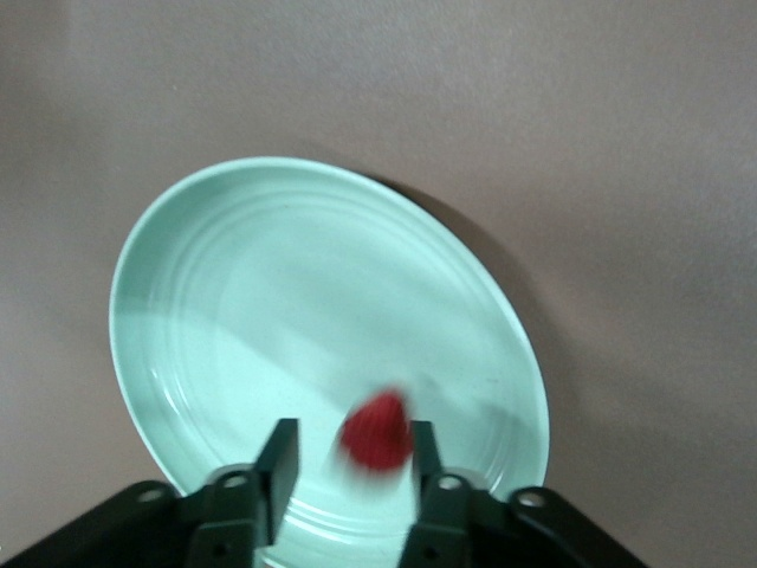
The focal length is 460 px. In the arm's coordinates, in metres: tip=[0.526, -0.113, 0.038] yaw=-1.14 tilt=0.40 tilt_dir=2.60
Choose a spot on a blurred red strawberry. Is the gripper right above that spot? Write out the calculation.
Blurred red strawberry: pixel (375, 431)
Going straight down, the gripper lands at: (370, 433)
Error right in the image ≈ 0.002 m
Error up in the image ≈ 0.000 m
Image right, in the arm's axes = (cos(yaw), sin(yaw)) = (cos(-1.14), sin(-1.14)) = (0.418, -0.909)
Image up, in the arm's axes = (-sin(yaw), cos(yaw)) = (0.909, 0.418)
Move = error right * image right + error up * image up = 0.002 * (0.418, -0.909) + 0.000 * (0.909, 0.418) = (0.001, -0.002) m
New position = tip + move = (0.526, -0.113) + (0.001, -0.002) = (0.527, -0.115) m
Distance to move = sqrt(0.001^2 + (-0.002)^2) = 0.002 m
Lined up (within 0.02 m)? 0.002 < 0.02, so yes
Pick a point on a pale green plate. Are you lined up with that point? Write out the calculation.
Pale green plate: pixel (295, 296)
Going straight down, the gripper lands at: (370, 433)
Error right in the image ≈ -0.041 m
Error up in the image ≈ 0.047 m
Image right, in the arm's axes = (cos(yaw), sin(yaw)) = (cos(-1.14), sin(-1.14)) = (0.418, -0.909)
Image up, in the arm's axes = (-sin(yaw), cos(yaw)) = (0.909, 0.418)
Move = error right * image right + error up * image up = -0.041 * (0.418, -0.909) + 0.047 * (0.909, 0.418) = (0.026, 0.057) m
New position = tip + move = (0.526, -0.113) + (0.026, 0.057) = (0.552, -0.056) m
Distance to move = sqrt(0.026^2 + 0.057^2) = 0.063 m
Lined up (within 0.02 m)? 0.063 >= 0.02, so no
